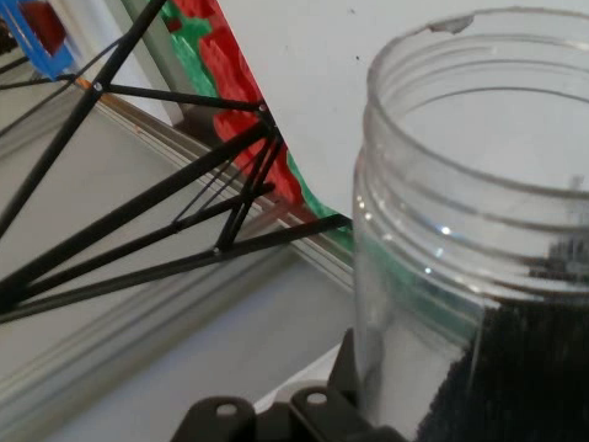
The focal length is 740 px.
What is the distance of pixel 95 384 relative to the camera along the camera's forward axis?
103.1cm

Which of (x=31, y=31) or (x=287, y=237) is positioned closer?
(x=287, y=237)

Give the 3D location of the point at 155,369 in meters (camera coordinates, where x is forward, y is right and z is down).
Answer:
(1.047, -0.193, 0.208)

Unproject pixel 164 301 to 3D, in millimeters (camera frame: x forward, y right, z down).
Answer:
(1091, -189, 117)

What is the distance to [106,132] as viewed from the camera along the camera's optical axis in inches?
90.74

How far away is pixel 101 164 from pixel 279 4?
1.58 metres

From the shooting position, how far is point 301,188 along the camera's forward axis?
1.04m

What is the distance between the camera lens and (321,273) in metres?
1.09

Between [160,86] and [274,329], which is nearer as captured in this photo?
[274,329]

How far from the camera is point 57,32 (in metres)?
1.77

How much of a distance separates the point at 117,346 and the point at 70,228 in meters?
0.84

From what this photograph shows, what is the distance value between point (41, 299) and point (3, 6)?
1275 millimetres

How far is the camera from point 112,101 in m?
2.27

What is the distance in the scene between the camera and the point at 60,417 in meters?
1.01

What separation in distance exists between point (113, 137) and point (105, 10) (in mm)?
1007

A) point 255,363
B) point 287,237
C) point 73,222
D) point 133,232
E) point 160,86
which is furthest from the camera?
point 73,222

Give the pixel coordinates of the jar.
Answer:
[536,259]

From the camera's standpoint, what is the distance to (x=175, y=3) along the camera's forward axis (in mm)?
1059
